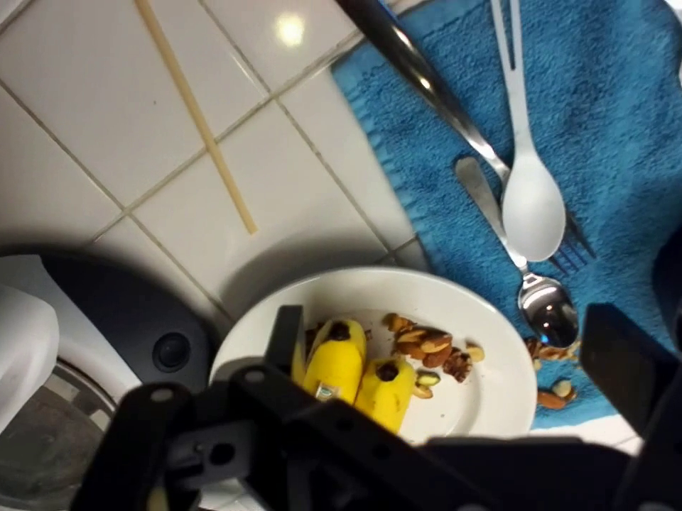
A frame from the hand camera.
spatial distance the plate at (506, 358) to the surface at (670, 140) (cm):
15.1
more distant of the bananas at (336, 363) / the surface at (184, 333):
surface at (184, 333)
the plate at (506, 358) camera depth (cm):
32.1
range to the surface at (241, 55) (cm):
26.4
nearer to lens (the surface at (670, 140) / the surface at (197, 485)):
surface at (197, 485)
